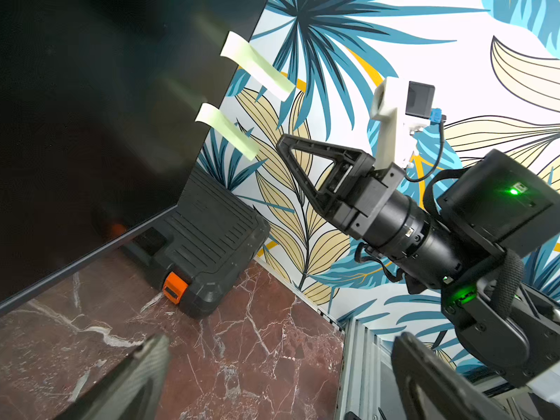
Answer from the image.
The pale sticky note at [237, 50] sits 8 in from the gripper's fingertips.
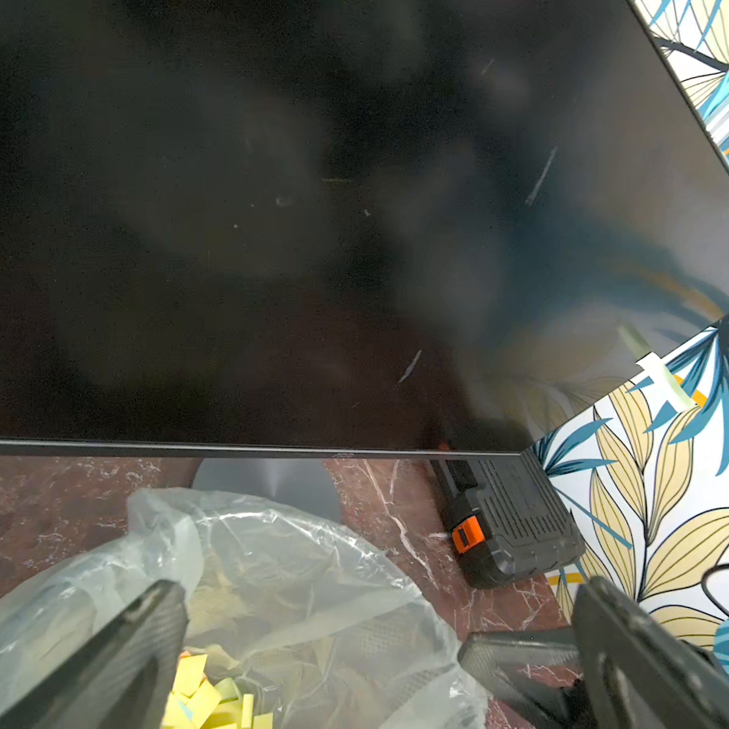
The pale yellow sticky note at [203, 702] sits 13 in from the gripper's fingertips.
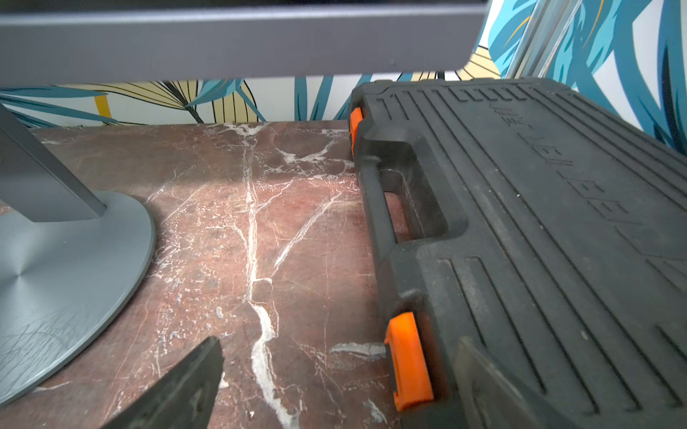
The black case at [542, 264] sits 5 in from the gripper's fingertips.
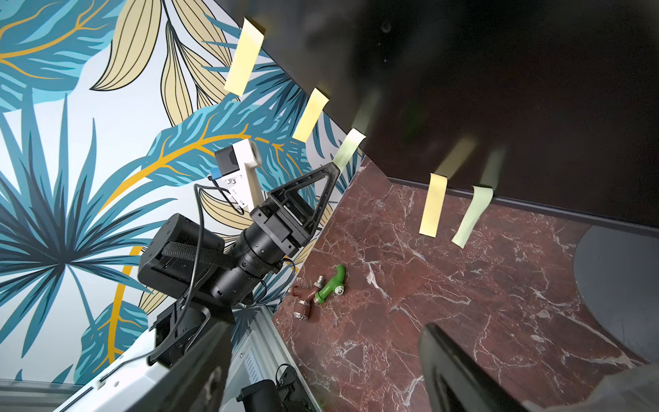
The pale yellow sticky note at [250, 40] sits 9 in from the gripper's fingertips.
